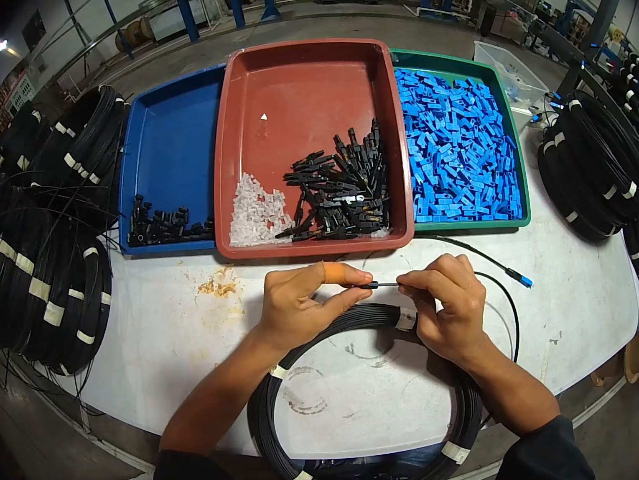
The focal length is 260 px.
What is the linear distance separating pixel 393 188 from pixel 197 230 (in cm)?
30.9

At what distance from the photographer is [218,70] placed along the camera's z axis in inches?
13.97

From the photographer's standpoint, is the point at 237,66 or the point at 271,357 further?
the point at 237,66

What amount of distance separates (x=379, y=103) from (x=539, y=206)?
36.4cm

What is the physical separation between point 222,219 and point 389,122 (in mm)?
286

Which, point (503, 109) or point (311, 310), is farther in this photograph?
point (503, 109)

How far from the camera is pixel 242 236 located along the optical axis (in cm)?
35.3

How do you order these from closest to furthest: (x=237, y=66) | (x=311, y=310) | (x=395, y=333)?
(x=311, y=310), (x=395, y=333), (x=237, y=66)

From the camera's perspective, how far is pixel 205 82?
36.5 cm

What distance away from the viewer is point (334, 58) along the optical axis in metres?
0.369

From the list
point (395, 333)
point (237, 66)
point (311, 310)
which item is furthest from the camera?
point (237, 66)

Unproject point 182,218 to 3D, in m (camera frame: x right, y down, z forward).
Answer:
(-0.226, -0.036, 0.382)

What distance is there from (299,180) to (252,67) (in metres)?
0.234

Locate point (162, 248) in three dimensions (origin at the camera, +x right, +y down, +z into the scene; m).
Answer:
(-0.258, 0.013, 0.365)

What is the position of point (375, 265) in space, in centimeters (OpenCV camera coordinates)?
(7.8, 3.5, 35.0)

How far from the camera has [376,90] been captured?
1.200 feet

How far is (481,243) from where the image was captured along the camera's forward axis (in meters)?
0.345

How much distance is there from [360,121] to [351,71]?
0.107 metres

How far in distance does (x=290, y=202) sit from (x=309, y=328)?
198 mm

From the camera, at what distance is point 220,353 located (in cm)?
31.4

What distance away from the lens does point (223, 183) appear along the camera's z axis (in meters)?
0.334

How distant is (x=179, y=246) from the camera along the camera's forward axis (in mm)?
362
